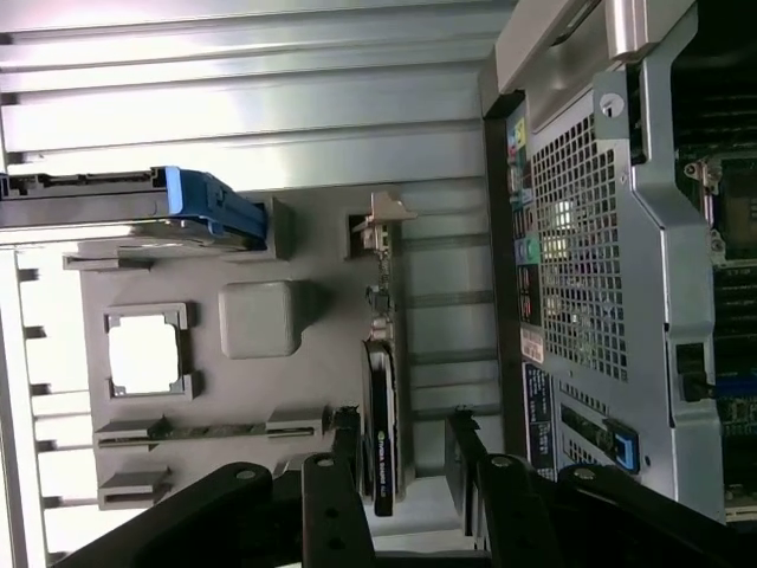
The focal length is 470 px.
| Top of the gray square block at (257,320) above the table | 14.6 cm |
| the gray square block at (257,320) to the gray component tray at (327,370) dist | 15.0 cm |
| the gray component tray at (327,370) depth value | 31.9 cm |
